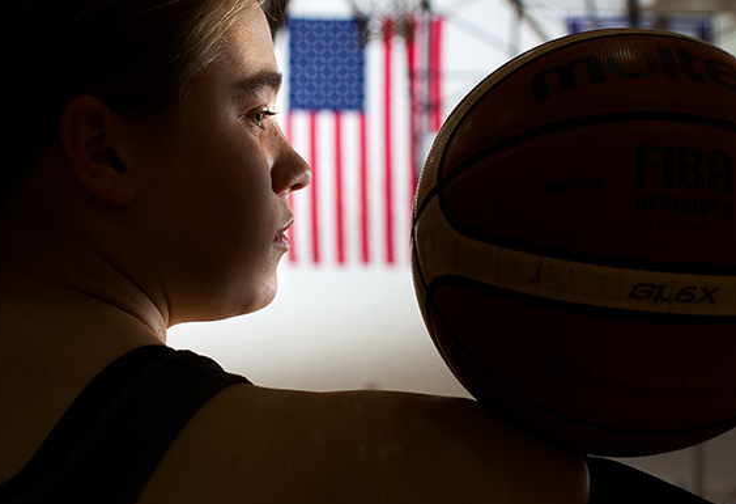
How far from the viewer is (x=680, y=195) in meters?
0.60

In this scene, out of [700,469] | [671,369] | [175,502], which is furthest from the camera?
[700,469]

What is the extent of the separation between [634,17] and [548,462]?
14.4 ft

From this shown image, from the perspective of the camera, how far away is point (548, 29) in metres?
4.54

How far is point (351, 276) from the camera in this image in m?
4.36

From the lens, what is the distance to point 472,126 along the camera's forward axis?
686mm

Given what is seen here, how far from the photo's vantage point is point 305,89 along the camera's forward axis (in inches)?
171

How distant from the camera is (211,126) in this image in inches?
26.0

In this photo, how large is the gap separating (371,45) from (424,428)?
409 cm

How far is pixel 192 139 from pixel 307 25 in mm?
3905

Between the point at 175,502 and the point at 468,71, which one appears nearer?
the point at 175,502

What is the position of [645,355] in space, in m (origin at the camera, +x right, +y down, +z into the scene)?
(0.21, 0.08, 0.60)

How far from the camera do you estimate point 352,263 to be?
4349mm

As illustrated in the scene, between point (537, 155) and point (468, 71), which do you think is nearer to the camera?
point (537, 155)

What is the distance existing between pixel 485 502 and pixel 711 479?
4.18 m

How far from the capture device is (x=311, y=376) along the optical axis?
428 centimetres

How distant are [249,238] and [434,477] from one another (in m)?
0.27

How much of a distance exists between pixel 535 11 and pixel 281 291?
207cm

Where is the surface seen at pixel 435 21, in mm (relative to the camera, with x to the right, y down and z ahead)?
(363, -1228, 4457)

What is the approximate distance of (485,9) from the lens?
15.0 ft

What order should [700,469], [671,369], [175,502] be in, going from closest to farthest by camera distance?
[175,502]
[671,369]
[700,469]

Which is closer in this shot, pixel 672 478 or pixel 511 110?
pixel 511 110

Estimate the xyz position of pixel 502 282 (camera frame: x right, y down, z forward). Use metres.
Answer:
(0.10, 0.02, 0.62)
